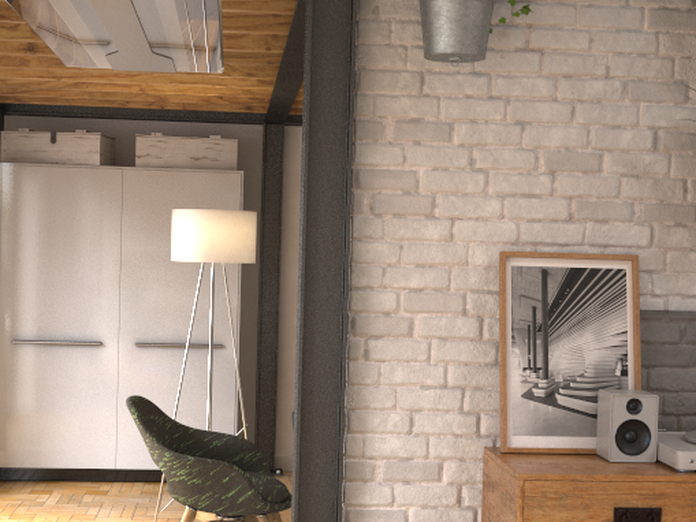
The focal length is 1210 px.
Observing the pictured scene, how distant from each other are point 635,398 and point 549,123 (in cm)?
85

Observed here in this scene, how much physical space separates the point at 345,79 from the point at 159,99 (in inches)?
156

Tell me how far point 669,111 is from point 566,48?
1.18 ft

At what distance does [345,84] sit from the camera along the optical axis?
11.4 feet

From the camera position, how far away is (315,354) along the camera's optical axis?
3488 millimetres

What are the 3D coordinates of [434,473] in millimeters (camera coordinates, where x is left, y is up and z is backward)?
(-254, -629, -3567)

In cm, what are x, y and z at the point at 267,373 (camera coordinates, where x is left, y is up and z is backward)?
(55, -76, -816)

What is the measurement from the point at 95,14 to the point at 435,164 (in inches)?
81.1

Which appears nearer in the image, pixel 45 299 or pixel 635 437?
pixel 635 437

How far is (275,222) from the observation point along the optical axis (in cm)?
815

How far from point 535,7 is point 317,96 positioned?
2.29 ft

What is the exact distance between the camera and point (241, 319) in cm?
822

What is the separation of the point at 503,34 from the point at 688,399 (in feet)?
3.97

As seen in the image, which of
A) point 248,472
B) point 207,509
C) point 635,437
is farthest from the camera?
point 248,472

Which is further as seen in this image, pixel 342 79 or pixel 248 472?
pixel 248 472

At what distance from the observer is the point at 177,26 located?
1.65 m

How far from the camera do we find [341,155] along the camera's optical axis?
11.4 ft

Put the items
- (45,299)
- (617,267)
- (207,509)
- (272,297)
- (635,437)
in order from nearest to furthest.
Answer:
(635,437) → (617,267) → (207,509) → (45,299) → (272,297)

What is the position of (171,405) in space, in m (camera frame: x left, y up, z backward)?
(1.11, -0.91, -7.62)

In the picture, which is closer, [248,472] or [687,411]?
[687,411]

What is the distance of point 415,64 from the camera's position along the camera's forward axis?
3.55 meters

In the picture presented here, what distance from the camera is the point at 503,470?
10.8ft

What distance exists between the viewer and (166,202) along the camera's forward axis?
7594mm
